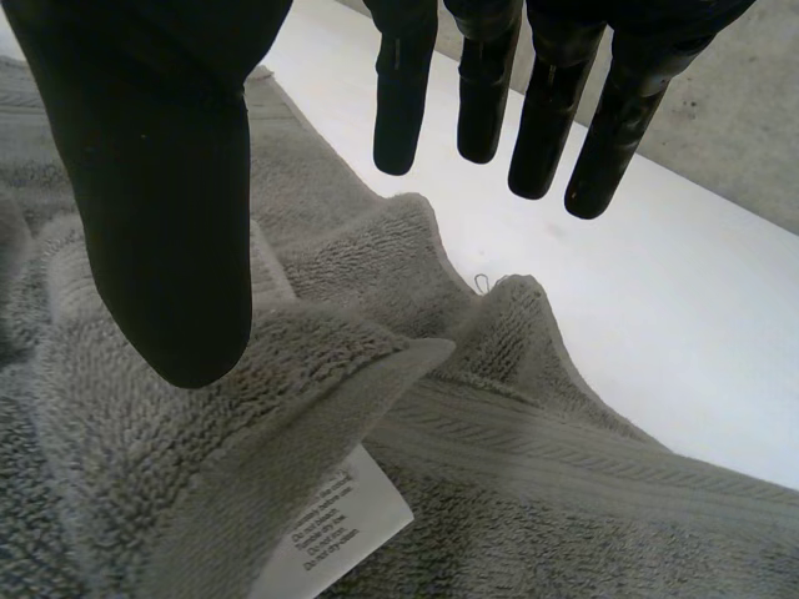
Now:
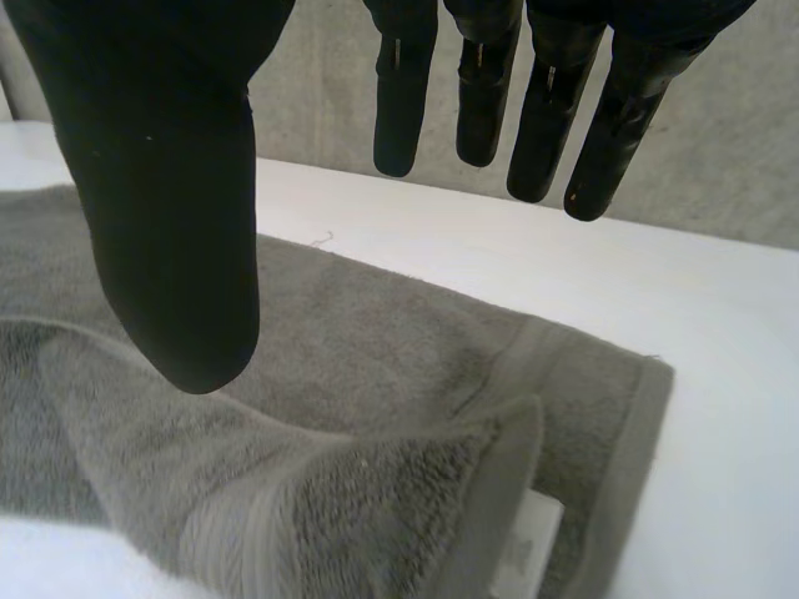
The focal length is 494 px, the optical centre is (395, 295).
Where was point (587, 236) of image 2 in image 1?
[778, 248]
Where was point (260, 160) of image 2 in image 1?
hidden
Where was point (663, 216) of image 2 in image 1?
out of view
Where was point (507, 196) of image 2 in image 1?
[702, 182]
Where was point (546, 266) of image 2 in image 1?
[736, 260]
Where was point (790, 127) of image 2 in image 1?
out of view
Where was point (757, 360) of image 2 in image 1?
out of view
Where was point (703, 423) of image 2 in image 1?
out of view
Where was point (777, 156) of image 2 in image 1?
out of view
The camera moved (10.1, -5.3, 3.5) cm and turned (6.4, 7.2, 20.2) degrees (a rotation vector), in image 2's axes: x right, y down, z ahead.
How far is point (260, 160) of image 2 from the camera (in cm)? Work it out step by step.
Match in image 1: hidden, so can't triangulate
Depth by eye ~ 72.0 cm
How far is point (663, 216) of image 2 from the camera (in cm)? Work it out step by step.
Match in image 1: out of view, so can't triangulate
Depth by eye ~ 58.9 cm
